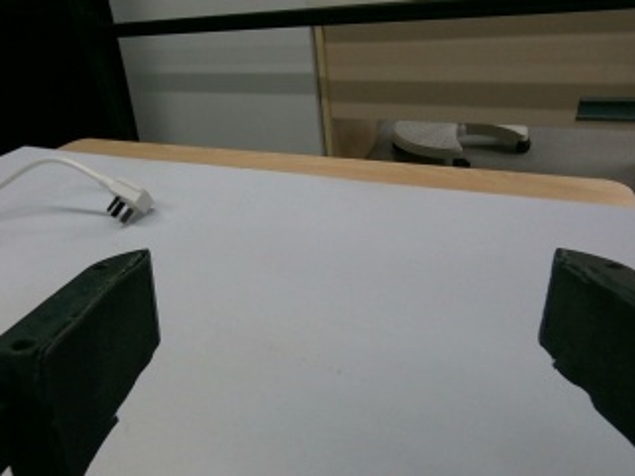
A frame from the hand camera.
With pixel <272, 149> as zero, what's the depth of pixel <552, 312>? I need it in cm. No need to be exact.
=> That's about -157 cm.
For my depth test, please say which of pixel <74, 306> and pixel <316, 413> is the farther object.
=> That would be pixel <316, 413>.
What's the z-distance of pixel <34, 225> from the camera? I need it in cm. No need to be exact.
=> Roughly 43 cm.
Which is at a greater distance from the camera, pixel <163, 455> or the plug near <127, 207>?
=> The plug near <127, 207> is deeper.
